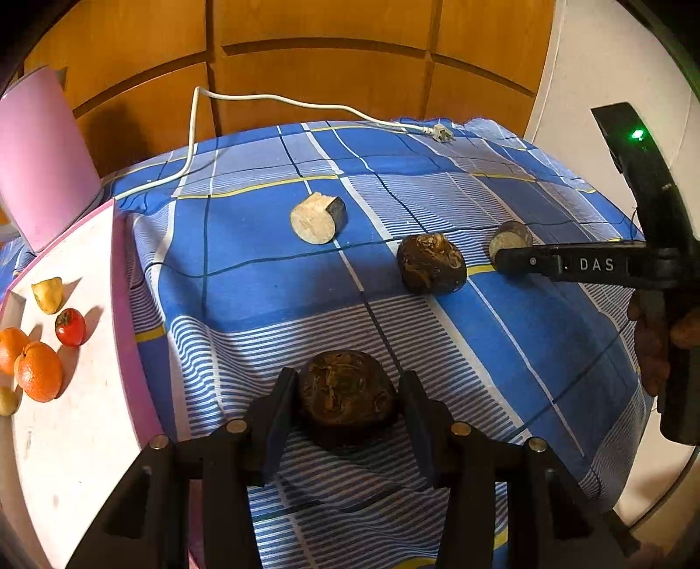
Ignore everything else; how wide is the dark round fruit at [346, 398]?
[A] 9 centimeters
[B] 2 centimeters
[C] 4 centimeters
C
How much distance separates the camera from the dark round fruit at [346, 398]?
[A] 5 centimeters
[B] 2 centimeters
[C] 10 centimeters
C
